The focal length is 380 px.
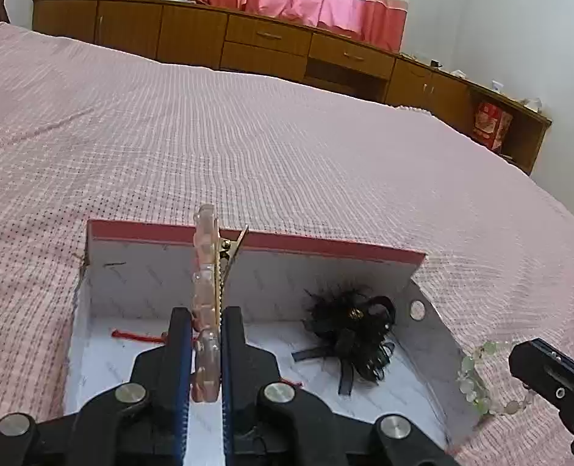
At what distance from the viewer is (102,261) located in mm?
228

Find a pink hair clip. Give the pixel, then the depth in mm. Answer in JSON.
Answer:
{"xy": [207, 291], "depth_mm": 111}

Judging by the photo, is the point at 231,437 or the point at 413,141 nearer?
the point at 231,437

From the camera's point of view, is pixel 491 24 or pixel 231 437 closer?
pixel 231 437

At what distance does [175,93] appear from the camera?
30.81 inches

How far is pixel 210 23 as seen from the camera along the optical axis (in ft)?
6.017

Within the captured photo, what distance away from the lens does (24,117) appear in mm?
492

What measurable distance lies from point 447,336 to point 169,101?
26.91 inches

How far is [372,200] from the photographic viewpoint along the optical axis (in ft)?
1.832

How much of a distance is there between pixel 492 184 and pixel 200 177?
778 mm

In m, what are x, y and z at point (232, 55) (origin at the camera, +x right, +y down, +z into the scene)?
(-0.274, -1.006, 1.951)

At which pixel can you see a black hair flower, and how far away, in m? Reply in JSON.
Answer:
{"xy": [354, 327], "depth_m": 0.280}

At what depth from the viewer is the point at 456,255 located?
47.6 centimetres

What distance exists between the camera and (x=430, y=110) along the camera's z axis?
2.292m

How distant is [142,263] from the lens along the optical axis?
23.9cm

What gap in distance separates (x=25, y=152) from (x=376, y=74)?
2.251m

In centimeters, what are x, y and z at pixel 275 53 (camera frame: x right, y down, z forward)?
(-2.9, -103.7, 201.9)

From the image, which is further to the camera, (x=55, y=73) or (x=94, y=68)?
(x=94, y=68)

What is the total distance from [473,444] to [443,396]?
5.2 centimetres
